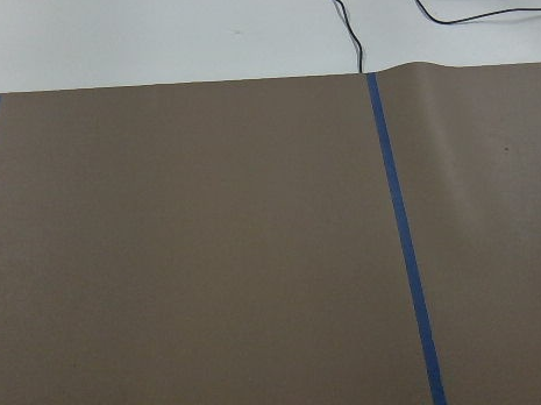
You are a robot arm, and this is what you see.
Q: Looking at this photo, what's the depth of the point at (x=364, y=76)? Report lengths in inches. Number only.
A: 23.1
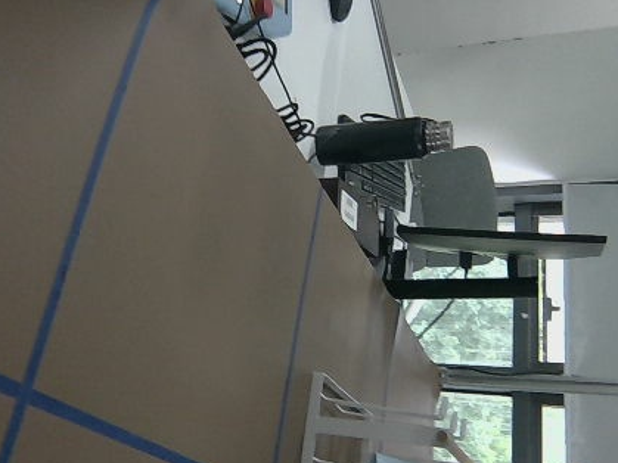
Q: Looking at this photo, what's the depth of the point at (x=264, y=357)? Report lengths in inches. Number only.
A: 29.4
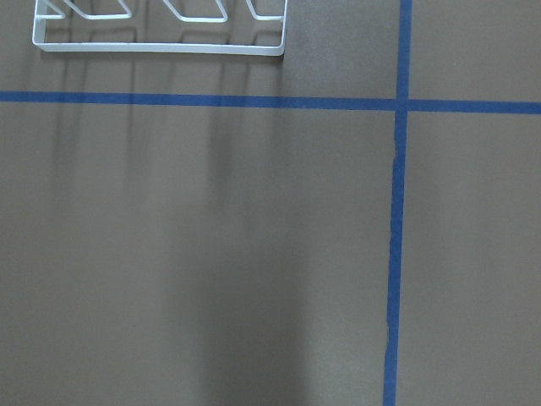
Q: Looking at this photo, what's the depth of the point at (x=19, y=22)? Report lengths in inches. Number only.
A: 14.5
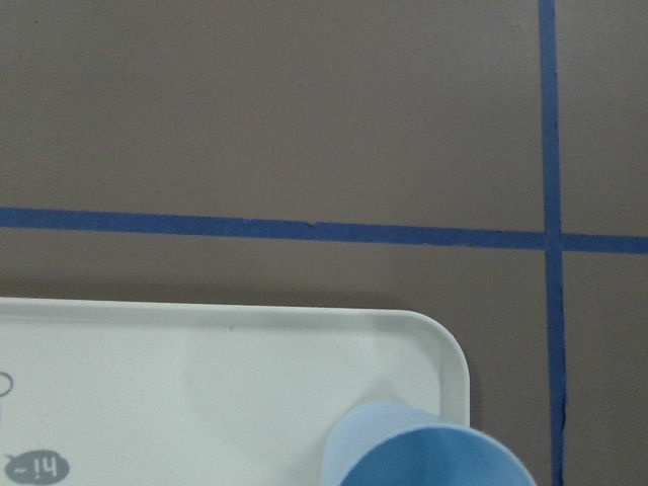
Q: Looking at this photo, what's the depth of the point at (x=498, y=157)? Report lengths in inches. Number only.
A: 10.2
